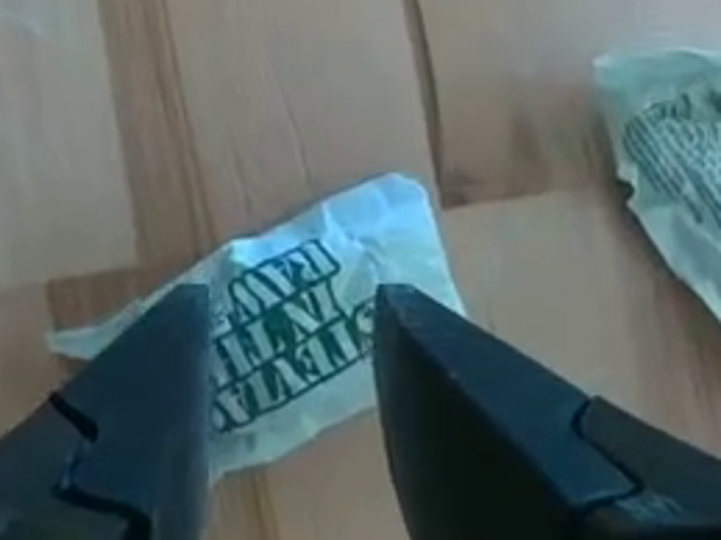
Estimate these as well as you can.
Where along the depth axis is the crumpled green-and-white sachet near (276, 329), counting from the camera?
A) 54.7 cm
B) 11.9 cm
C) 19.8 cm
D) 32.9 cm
B

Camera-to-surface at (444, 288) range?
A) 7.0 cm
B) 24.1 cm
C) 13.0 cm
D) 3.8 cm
C

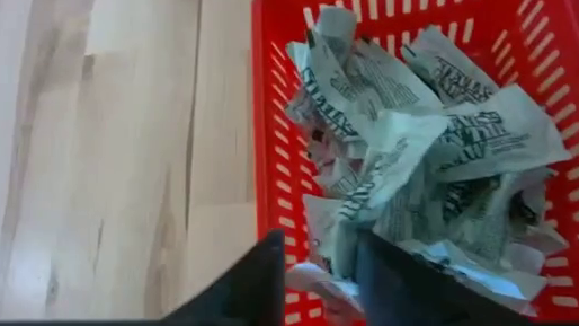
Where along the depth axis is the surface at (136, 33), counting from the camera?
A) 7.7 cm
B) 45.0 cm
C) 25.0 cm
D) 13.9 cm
C

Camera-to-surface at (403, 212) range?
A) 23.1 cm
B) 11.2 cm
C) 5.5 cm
B

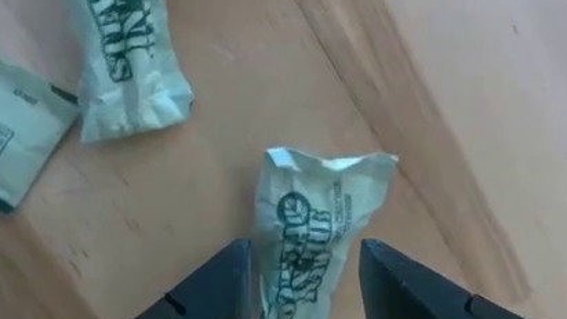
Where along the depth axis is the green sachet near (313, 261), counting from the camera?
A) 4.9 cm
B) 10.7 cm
B

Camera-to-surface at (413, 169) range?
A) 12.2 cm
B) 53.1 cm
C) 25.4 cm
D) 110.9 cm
A

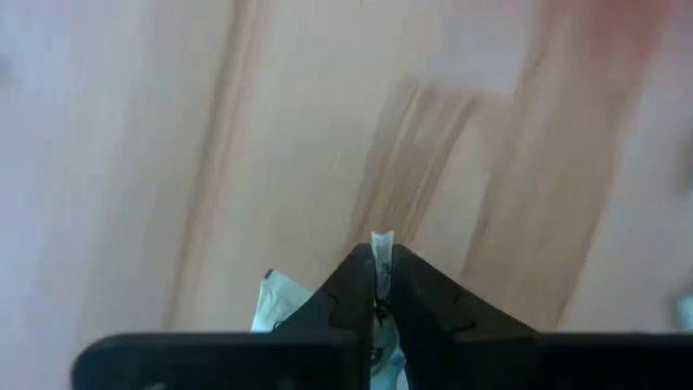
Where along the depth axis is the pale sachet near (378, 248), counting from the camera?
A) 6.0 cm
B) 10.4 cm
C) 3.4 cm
B

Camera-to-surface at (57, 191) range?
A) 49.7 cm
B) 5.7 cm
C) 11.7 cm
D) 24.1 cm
C

